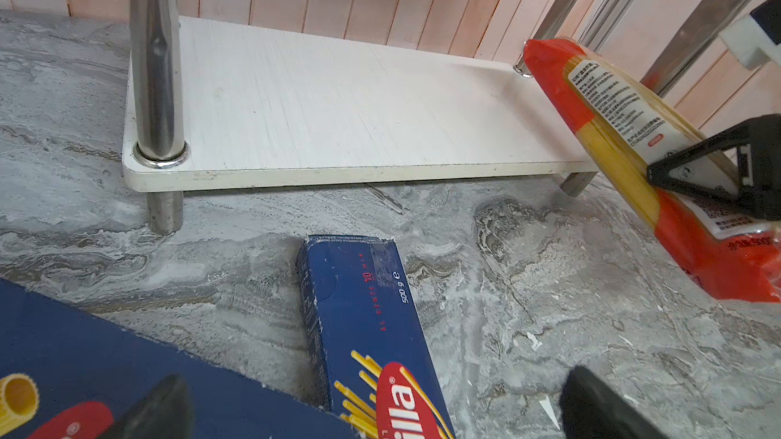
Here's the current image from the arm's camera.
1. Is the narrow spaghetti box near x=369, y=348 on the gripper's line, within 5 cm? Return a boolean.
false
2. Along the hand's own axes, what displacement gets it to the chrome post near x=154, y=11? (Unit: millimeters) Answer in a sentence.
The fingertips will meet the chrome post near x=154, y=11 after a gripper-frame move of 100 mm to the left, 72 mm up and 130 mm forward.
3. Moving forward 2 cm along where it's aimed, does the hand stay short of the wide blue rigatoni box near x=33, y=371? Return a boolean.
true
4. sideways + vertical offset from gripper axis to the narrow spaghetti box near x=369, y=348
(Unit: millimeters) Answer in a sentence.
The sideways and vertical offset from the gripper's axis to the narrow spaghetti box near x=369, y=348 is 1 mm to the left and 93 mm down.
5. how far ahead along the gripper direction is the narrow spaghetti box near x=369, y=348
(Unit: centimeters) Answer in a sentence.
The approach-axis offset between the TCP and the narrow spaghetti box near x=369, y=348 is 9 cm.
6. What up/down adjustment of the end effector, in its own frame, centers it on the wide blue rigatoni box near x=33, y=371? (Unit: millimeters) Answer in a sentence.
The up/down offset of the wide blue rigatoni box near x=33, y=371 from the tool axis, in the tool frame, is 37 mm down.
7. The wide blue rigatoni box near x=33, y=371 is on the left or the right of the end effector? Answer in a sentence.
Relative to my fingers, the wide blue rigatoni box near x=33, y=371 is on my left.
